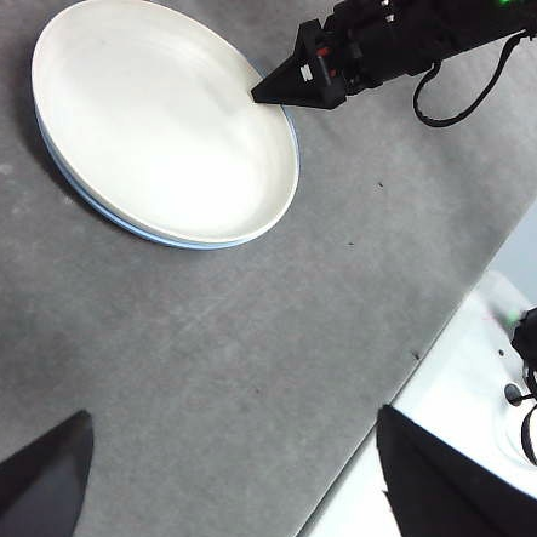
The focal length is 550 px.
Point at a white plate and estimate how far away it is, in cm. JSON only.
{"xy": [150, 118], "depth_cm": 41.9}
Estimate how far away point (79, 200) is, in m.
0.372
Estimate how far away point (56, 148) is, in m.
0.351
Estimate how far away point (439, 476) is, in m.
0.090
